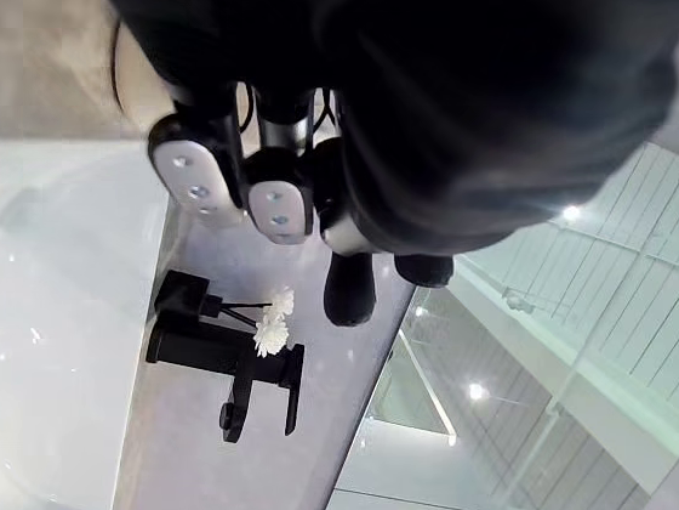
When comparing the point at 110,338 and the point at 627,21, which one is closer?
the point at 627,21

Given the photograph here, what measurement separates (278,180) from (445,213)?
0.148ft

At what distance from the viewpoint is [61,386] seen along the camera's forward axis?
322 mm

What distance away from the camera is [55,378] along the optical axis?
31.7cm

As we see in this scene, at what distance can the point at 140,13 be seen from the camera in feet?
0.206

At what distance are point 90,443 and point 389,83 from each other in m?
0.439

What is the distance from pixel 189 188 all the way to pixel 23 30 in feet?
0.317

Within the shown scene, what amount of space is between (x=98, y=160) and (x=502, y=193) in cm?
30.0

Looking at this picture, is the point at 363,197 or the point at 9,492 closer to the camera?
the point at 363,197

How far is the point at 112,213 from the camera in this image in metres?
0.289

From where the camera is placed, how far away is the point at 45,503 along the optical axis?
352mm

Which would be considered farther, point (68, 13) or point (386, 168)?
point (68, 13)

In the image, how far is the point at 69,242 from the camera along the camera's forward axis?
0.284m

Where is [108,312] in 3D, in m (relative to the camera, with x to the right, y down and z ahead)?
(-0.198, 0.049, 0.316)

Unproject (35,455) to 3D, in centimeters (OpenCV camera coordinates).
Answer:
(-27.8, 18.4, 33.6)

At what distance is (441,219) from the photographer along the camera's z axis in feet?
0.224

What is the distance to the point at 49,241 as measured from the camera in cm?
27.9
